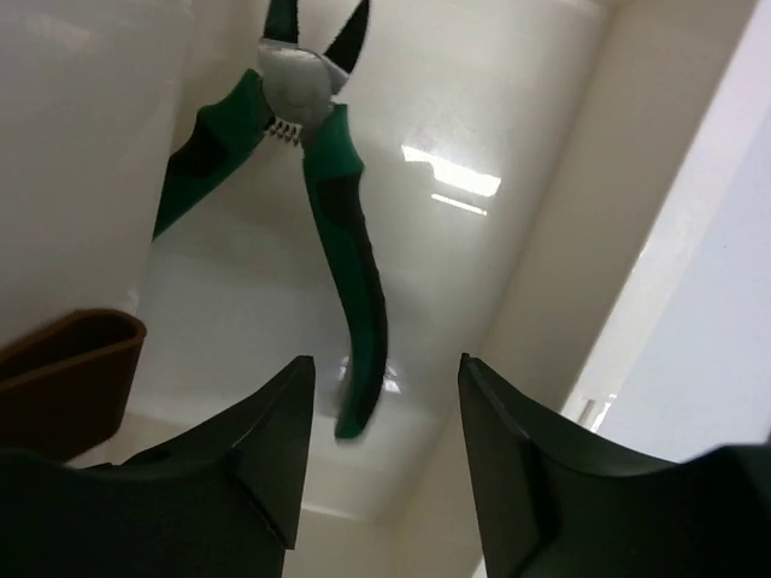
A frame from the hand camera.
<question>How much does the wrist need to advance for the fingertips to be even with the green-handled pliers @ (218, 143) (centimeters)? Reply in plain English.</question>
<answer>In the pointing direction, the distance still to close between the jaws and the green-handled pliers @ (218, 143) is 3.8 cm.</answer>
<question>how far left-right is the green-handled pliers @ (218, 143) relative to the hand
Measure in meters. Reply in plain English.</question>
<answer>The arm's lateral step to align the jaws with the green-handled pliers @ (218, 143) is 0.046 m left.</answer>
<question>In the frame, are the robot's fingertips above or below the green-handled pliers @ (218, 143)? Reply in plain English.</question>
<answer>The robot's fingertips appear below the green-handled pliers @ (218, 143) in the frame.</answer>
